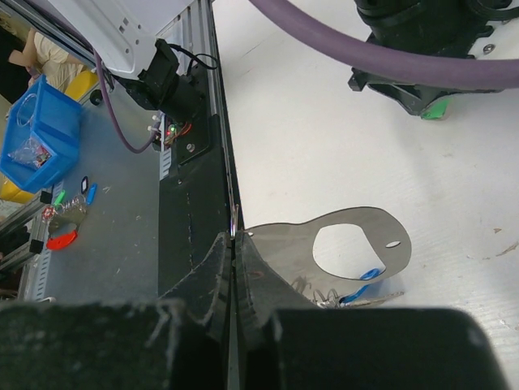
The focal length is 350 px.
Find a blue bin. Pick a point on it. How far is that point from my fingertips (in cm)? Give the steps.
Where the fingertips would meet: pixel (234, 240), depth: about 14.9 cm
Blue bin: pixel (44, 117), depth: about 78.2 cm
Forward = object depth - fingertip depth = 78.2 - 14.9 = 63.3 cm
Right of the fingertips: about -43.3 cm
Down from the fingertips: about -19.9 cm
Distance = sqrt(forward^2 + right^2 + down^2) = sqrt(63.3^2 + (-43.3)^2 + (-19.9)^2) = 79.2 cm
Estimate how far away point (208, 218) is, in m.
0.475
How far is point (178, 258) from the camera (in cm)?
48.2
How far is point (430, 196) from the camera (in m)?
0.313
